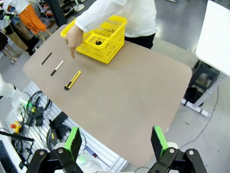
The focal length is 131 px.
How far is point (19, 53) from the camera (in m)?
2.696
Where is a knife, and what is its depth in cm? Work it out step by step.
Pixel: (72, 80)
Opposite edges: (65, 89), (81, 71)
Span in the image = sqrt((81 - 65)**2 + (89 - 71)**2) = 24 px
Physical span ~ 14.5 cm
Distance from the camera = focal length * physical span / span in the image = 131 * 14.5 / 24 = 79.1 cm
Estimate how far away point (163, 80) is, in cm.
65.7
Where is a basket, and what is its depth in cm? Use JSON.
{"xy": [108, 47], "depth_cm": 64.6}
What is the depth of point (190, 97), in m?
1.453
